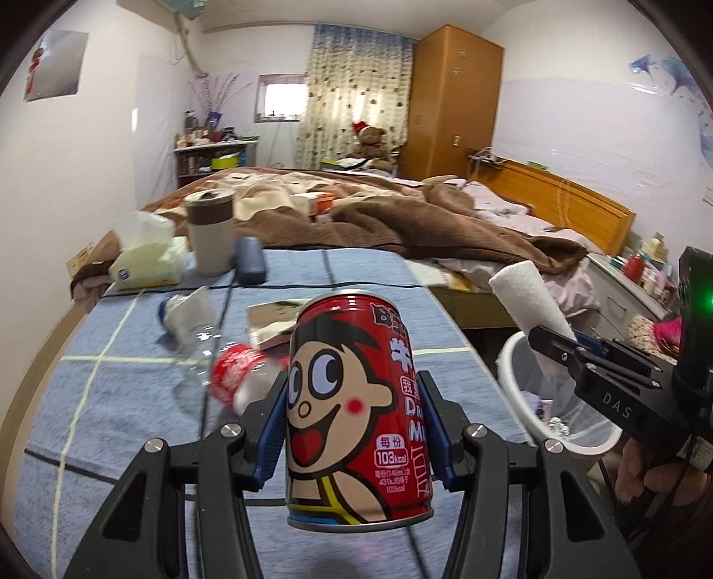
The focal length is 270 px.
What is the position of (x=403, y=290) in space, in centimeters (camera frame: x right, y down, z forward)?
(8.2, -2.8, 44.0)

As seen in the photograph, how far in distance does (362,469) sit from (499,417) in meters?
0.246

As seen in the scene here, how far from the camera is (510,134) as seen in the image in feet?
5.010

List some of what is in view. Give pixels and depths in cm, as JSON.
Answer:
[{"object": "red milk-drink can", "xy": [356, 401], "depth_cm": 8.4}]

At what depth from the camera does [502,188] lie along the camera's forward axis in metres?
1.600

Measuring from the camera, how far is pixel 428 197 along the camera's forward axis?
111.6 cm

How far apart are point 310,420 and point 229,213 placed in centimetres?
39.7

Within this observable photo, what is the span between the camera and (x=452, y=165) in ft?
6.114

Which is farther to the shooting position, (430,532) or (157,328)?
(157,328)

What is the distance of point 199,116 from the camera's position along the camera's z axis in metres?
1.840

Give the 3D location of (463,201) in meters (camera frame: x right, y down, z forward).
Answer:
(0.470, -0.449, 1.040)

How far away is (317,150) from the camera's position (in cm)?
230.4

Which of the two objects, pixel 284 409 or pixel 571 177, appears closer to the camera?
pixel 284 409

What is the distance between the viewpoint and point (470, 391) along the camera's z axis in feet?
0.917

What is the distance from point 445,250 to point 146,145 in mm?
2071

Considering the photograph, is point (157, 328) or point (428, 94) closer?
point (157, 328)

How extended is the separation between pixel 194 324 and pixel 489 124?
245.2 centimetres

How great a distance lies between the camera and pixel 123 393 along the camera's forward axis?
0.677 ft
